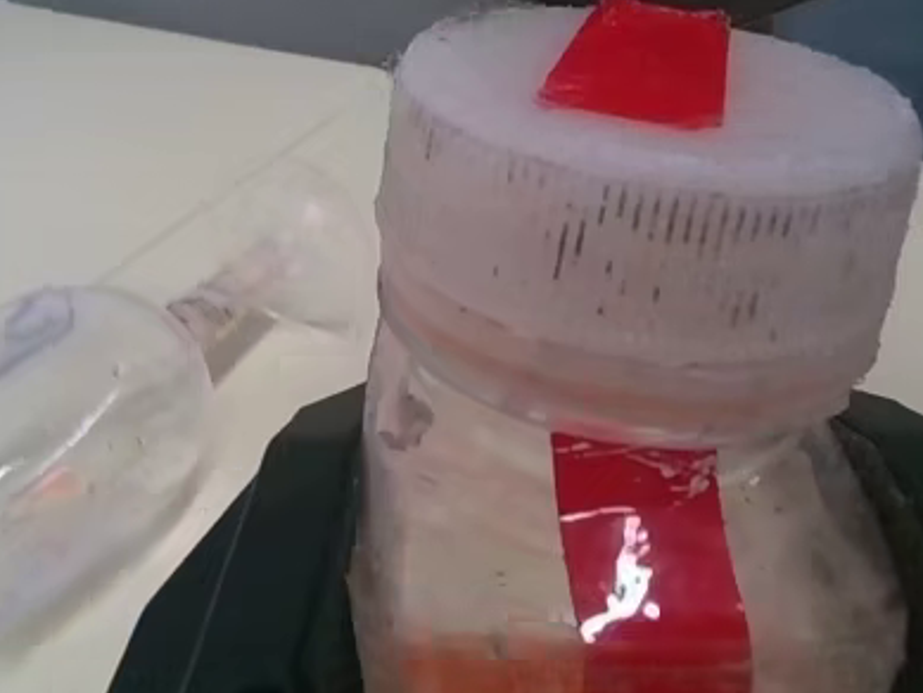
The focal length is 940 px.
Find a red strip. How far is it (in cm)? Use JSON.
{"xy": [658, 604], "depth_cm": 6.2}
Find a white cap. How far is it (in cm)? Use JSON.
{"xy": [710, 269], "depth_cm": 5.8}
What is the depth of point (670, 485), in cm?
6.6
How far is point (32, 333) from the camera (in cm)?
28.9
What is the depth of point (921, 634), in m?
0.065
